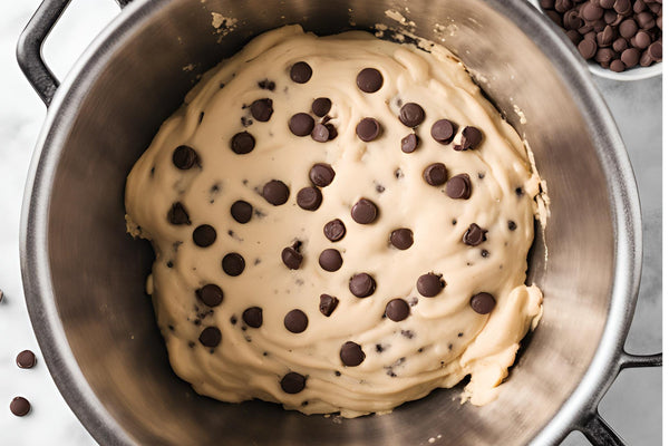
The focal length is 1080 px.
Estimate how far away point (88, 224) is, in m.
0.412
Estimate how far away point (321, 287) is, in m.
0.431
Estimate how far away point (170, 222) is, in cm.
43.1
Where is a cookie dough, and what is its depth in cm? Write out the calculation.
Pixel: (337, 226)
Edge pixels: (133, 173), (541, 293)
Apparent size = sqrt((541 - 133)**2 + (293 - 173)**2) = 425 px
Physical size ~ 17.0 cm
Depth = focal length * physical size / apparent size = 1080 * 17.0 / 425 = 43.2 cm
